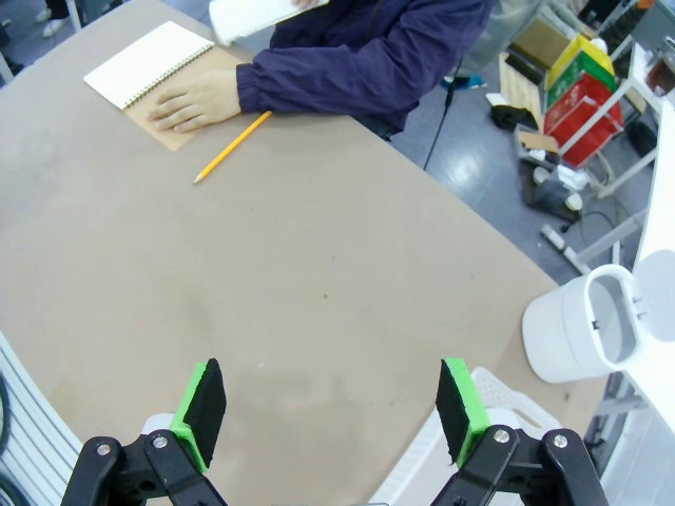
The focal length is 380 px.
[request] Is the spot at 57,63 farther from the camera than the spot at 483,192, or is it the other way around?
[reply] spot at 483,192
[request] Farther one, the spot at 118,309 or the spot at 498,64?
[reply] spot at 498,64
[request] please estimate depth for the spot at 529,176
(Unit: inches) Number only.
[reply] 70.7
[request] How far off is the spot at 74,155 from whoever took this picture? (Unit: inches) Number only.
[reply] 18.7
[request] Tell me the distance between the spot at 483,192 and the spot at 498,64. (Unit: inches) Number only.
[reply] 44.3
